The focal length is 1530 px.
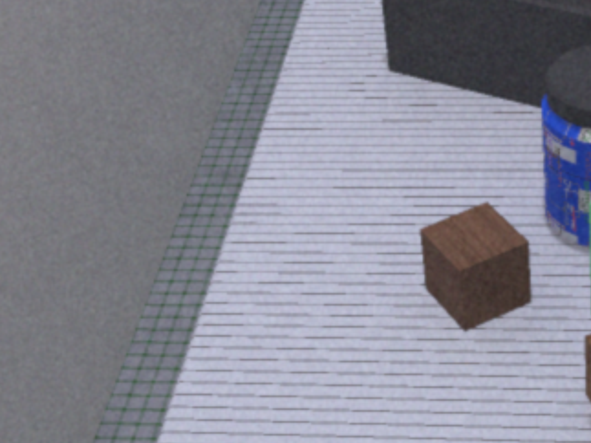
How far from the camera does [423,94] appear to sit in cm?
98.4

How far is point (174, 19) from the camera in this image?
1.953m

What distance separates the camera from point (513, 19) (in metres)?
0.926

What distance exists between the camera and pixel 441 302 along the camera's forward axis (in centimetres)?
81.5

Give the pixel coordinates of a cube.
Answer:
[476, 266]
